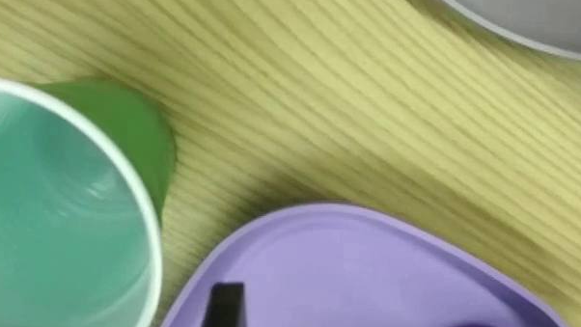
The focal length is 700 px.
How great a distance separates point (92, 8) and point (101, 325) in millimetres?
134

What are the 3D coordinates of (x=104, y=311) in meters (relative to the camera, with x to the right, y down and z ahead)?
(-0.058, 0.046, 0.219)

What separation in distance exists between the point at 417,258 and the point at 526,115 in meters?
0.075

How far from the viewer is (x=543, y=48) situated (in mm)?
266

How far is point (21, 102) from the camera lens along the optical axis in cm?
27.4

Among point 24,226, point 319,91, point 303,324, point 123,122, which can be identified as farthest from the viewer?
point 303,324

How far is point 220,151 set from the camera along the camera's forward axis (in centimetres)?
29.8

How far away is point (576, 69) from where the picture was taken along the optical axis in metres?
0.286

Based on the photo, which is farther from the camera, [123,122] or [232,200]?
[232,200]

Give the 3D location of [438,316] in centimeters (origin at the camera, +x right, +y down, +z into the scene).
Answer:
(6.6, 6.9, 30.9)

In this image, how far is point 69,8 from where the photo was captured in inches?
11.24

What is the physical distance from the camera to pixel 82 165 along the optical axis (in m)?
0.298

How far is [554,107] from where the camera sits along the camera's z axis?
0.290m

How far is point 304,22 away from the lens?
0.934 feet

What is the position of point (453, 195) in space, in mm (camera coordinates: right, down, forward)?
(69, 14, 300)

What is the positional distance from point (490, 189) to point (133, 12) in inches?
6.44

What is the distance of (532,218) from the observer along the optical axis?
301mm

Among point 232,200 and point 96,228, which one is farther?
point 232,200

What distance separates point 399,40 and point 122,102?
11.2cm

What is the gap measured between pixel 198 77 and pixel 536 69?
5.37 inches

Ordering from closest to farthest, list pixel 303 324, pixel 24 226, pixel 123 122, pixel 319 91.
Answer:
pixel 123 122, pixel 24 226, pixel 319 91, pixel 303 324

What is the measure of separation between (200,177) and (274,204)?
0.110ft

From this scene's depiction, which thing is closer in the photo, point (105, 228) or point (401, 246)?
point (105, 228)
